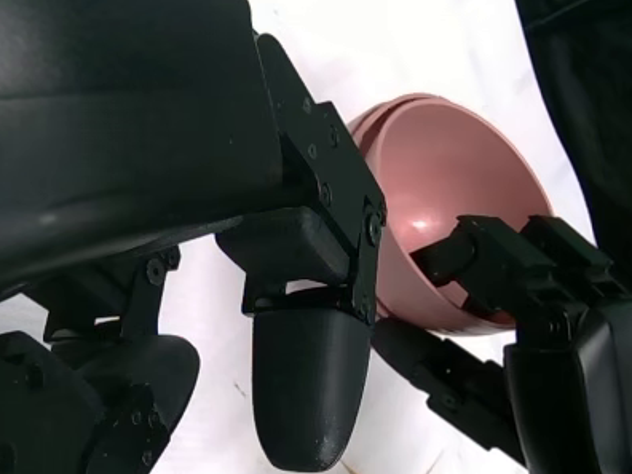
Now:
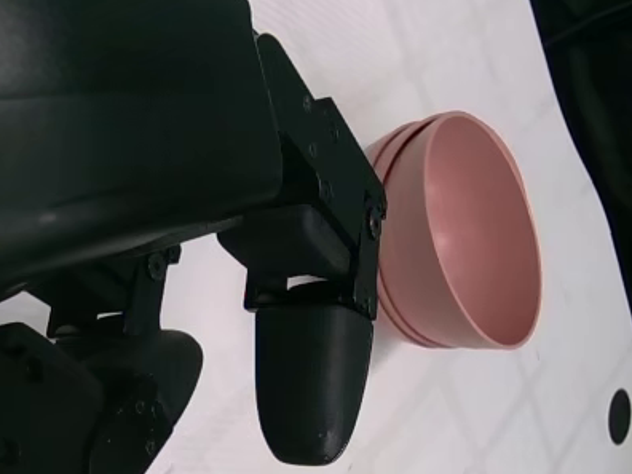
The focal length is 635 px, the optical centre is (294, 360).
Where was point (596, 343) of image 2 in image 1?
hidden
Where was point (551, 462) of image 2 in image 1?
hidden
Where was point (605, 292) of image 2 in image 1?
hidden
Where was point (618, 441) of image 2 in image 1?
hidden
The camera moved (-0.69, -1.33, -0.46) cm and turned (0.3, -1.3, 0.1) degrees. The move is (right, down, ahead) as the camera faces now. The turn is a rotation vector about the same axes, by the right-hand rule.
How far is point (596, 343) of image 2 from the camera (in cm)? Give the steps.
In image 1: hidden, so can't triangulate
Depth by eye ≈ 61.3 cm
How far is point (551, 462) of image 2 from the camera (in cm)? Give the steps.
In image 1: hidden, so can't triangulate
Depth by eye ≈ 55.4 cm
